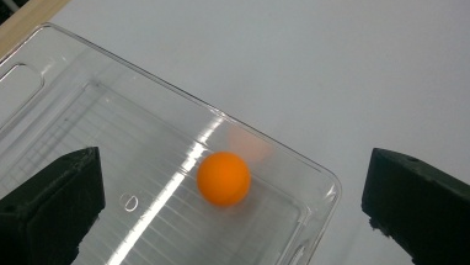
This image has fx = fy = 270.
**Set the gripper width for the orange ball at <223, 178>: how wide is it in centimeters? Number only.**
3.9

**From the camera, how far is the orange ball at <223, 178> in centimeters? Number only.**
19.0

